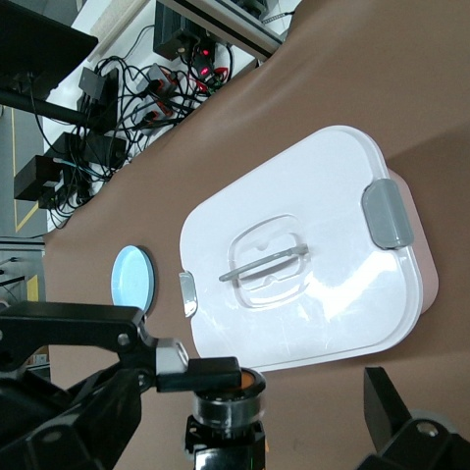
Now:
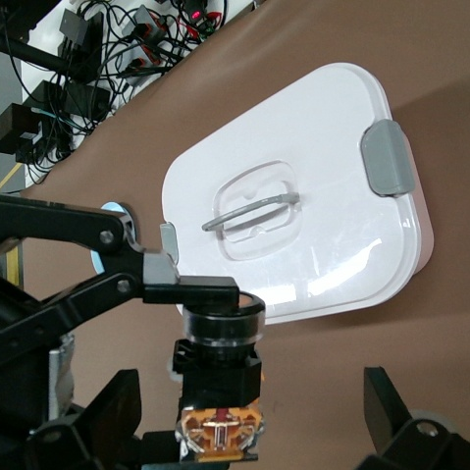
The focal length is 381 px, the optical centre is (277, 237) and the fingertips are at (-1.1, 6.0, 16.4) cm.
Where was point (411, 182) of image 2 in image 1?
[410, 235]
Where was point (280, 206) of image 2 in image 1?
[290, 258]
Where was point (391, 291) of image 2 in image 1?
[399, 337]
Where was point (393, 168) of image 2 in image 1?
[393, 224]
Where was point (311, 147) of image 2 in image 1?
[316, 203]
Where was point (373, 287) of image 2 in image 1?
[381, 334]
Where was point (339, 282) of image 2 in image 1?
[348, 329]
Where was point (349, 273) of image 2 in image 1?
[358, 321]
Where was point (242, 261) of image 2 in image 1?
[258, 308]
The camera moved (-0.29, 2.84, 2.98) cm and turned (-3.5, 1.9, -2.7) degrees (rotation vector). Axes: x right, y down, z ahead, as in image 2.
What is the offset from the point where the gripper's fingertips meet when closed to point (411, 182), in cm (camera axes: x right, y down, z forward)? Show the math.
Same point in image 1: (410, 235)
Lens distortion: small
Without the rotation = (410, 235) rotated by (3.5, -1.9, 2.7) degrees = (397, 218)
Parallax in y = 218 − 182 = 36 px
Pixels from centre = 218 − 237 = -19 px
Depth = (focal length × move down − pixels from centre × move ahead) / parallax = (381 × 2.84 − (-19) × 2.98) / 36 = (1082.04 − (-56.62)) / 36 = 1138.66 / 36 = 31.6 cm
Right of the camera = (x − centre x) × depth / focal length = (411 − 277) × 31.6 / 381 = 11.1 cm
Down from the camera = (y − centre y) × depth / focal length = (182 − 237) × 31.6 / 381 = -4.6 cm
From the fingertips = (right, down, depth) − fingertips = (11.1, -4.6, 31.6) − (-1.1, 6.0, 16.4) = (12.2, -10.6, 15.2) cm
Between the fingers? no
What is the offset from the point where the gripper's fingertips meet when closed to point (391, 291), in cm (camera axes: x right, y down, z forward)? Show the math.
Same point in image 1: (399, 337)
Lens distortion: small
Without the rotation = (399, 337) rotated by (3.5, -1.9, 2.7) degrees = (379, 317)
Parallax in y = 317 − 291 = 26 px
Pixels from centre = 317 − 237 = 80 px
Depth = (focal length × move down − pixels from centre × move ahead) / parallax = (381 × 2.84 − 80 × 2.98) / 26 = (1082.04 − 238.4) / 26 = 843.64 / 26 = 32.4 cm
Right of the camera ≈ 9.8 cm
Down from the camera ≈ 4.7 cm
From the fingertips = (right, down, depth) − fingertips = (9.8, 4.7, 32.4) − (-1.1, 6.0, 16.4) = (10.9, -1.3, 16.0) cm
Between the fingers? no
